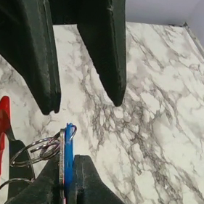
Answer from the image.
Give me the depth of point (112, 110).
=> 0.651 meters
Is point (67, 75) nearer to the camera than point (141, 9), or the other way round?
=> point (67, 75)
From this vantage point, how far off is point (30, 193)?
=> 0.094 meters
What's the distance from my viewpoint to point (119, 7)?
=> 0.139 meters
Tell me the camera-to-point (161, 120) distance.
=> 0.688 meters
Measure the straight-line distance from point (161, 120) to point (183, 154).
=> 0.085 meters
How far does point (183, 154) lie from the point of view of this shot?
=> 0.654 meters
